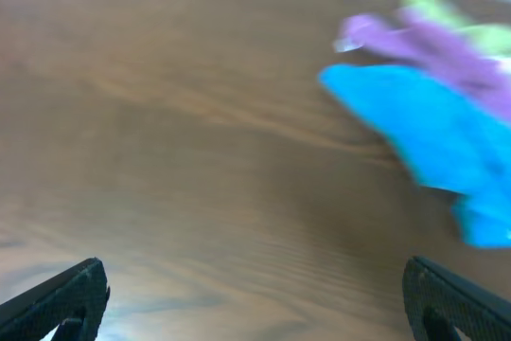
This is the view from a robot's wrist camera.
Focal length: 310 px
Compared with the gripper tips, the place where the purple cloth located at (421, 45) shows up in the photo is higher.
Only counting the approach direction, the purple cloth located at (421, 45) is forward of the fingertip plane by 32.9 cm.
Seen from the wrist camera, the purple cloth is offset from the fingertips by 20.7 cm to the right.
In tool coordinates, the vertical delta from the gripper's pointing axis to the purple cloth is 5.4 cm up.
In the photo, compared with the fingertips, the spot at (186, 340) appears lower.
